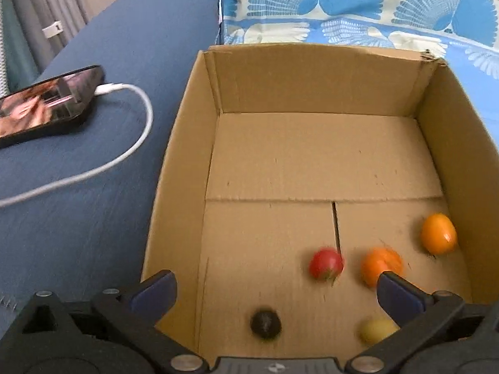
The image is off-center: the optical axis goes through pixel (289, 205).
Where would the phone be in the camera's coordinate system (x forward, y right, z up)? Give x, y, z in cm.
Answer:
(20.4, -19.8, 8.0)
